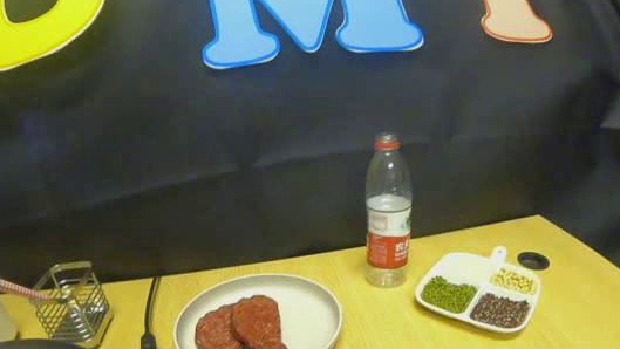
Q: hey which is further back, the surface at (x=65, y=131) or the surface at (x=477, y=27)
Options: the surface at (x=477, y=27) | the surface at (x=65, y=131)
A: the surface at (x=477, y=27)
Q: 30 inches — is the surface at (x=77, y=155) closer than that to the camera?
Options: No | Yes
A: Yes
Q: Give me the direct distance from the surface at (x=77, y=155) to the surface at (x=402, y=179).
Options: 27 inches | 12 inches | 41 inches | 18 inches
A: 18 inches
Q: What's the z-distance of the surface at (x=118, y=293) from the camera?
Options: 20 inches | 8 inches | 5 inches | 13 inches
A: 20 inches
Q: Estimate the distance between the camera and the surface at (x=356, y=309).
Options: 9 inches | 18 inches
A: 18 inches
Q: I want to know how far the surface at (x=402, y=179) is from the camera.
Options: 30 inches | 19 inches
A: 19 inches
